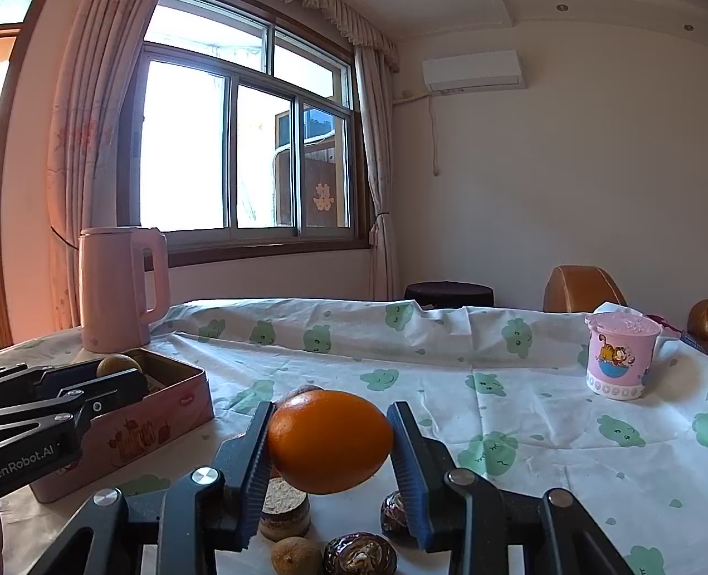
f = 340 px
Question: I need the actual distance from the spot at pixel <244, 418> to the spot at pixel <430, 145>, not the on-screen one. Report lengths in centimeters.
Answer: 267.4 cm

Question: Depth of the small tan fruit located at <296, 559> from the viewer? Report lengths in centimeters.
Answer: 12.0 cm

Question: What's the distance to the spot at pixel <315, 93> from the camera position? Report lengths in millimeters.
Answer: 2040 mm

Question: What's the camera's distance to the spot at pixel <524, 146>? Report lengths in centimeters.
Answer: 213.7 cm

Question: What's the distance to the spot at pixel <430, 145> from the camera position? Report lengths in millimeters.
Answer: 2532 mm

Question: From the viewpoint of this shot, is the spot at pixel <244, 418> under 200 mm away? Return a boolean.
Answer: False

